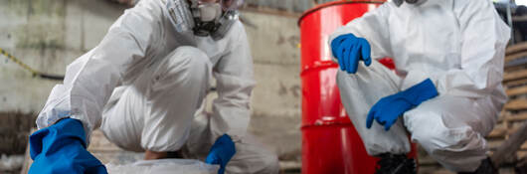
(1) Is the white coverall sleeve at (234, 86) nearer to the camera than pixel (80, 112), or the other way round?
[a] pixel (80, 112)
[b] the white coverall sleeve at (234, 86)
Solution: [a]
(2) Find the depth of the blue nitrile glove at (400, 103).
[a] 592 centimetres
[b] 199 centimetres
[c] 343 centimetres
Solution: [b]
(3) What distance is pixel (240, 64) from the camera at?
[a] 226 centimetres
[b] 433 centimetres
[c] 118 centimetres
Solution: [a]
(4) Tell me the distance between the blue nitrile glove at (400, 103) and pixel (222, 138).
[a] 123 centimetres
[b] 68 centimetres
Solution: [b]
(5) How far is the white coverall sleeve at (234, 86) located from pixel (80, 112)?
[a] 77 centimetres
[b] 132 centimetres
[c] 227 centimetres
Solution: [a]
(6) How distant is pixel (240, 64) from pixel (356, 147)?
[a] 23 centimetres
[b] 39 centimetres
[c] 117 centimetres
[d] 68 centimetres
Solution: [d]
